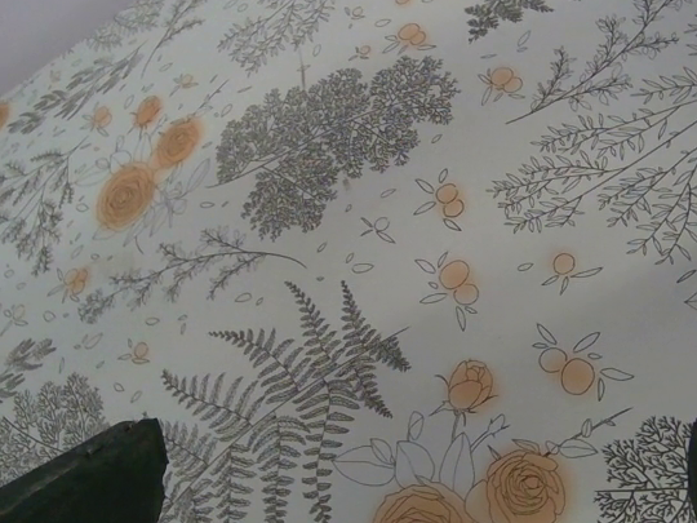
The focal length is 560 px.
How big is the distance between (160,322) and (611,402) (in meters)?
0.204

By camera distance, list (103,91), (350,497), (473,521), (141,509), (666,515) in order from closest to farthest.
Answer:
(141,509) < (666,515) < (473,521) < (350,497) < (103,91)

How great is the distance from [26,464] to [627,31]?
13.34 inches

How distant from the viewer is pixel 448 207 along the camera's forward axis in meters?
0.233

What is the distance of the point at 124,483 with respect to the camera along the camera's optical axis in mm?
88

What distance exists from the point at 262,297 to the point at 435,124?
11.1 cm

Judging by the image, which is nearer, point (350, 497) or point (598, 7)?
point (350, 497)

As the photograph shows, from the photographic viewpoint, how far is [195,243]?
287 mm

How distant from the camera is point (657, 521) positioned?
0.164m

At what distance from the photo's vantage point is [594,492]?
17.5 centimetres

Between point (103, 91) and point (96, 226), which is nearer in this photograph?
point (96, 226)

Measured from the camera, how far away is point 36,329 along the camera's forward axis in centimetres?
31.4

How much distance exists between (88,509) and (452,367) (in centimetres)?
15.0

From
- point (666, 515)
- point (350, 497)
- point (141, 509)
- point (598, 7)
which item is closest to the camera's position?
point (141, 509)

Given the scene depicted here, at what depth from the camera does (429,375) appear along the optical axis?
0.696ft

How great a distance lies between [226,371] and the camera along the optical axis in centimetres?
25.3

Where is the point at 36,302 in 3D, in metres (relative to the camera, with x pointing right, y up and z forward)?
(-0.167, -0.022, 0.322)

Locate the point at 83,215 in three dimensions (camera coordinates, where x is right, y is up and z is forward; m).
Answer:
(-0.148, 0.026, 0.331)

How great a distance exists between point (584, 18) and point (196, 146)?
207mm

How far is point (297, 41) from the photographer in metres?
0.308

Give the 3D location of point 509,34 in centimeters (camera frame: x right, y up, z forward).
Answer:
(7.5, 10.6, 25.1)

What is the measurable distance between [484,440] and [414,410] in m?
0.029

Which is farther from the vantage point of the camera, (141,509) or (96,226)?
(96,226)
